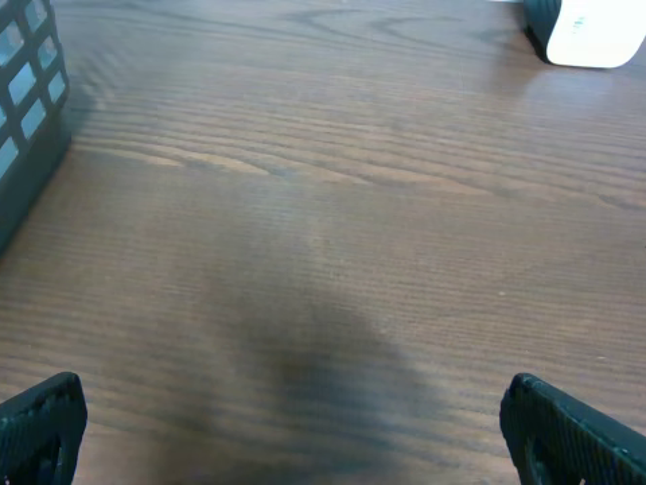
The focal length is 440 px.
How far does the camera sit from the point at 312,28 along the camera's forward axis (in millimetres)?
451

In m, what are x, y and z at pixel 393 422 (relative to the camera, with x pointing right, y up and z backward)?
(0.033, -0.085, -0.208)

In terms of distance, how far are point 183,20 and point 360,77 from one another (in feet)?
0.64

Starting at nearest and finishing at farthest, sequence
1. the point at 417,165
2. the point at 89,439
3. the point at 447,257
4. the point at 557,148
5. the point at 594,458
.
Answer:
1. the point at 594,458
2. the point at 89,439
3. the point at 447,257
4. the point at 417,165
5. the point at 557,148

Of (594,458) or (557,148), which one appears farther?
(557,148)

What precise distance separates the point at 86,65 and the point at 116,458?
332mm

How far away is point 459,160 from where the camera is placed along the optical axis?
339mm

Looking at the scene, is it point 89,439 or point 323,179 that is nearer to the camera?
point 89,439

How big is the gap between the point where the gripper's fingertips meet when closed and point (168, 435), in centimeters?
12.5

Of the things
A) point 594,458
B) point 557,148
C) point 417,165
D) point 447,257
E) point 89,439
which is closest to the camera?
point 594,458

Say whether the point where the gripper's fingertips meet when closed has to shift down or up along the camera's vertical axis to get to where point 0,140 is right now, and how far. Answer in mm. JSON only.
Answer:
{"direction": "up", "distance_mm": 85}

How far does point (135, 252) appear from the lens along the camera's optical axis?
0.821 feet

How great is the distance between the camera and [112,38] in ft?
1.31

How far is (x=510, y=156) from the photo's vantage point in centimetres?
34.9

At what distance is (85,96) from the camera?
338mm

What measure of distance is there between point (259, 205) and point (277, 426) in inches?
5.53

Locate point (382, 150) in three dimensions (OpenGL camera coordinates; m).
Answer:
(0.045, 0.070, -0.337)

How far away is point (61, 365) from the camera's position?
203 mm

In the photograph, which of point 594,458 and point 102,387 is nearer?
point 594,458

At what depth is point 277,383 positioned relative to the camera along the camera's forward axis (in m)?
0.21

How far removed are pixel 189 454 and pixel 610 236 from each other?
29.4 cm

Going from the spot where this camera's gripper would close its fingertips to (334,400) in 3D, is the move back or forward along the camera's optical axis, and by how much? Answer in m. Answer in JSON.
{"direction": "forward", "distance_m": 0.117}

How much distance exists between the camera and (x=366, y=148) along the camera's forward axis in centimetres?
33.6

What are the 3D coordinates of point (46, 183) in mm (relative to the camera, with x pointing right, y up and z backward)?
(-183, 39, -275)

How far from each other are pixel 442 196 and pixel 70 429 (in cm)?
27.2

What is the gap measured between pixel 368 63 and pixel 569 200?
21.4 cm

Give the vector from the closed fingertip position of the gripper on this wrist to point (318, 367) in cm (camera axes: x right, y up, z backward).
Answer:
(0.6, -2.9, -12.6)
